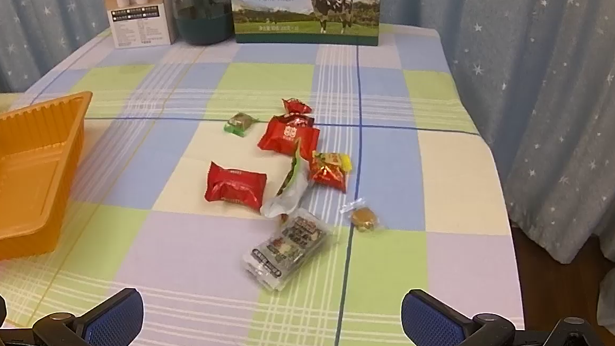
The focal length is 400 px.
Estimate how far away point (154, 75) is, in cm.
66.1
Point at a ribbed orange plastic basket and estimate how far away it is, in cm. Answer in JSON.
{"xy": [1, 202], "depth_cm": 45.7}
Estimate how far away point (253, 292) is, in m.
0.35
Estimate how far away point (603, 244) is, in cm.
110.8
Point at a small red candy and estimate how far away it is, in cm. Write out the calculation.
Location: (234, 186)
Edges: (207, 180), (263, 192)
Span in pixels = √((263 - 207)² + (192 - 180)²) = 57 px
Physical span ≈ 6.0 cm
Depth = focal length × physical span / span in pixels = 400 × 6.0 / 57 = 42.1 cm
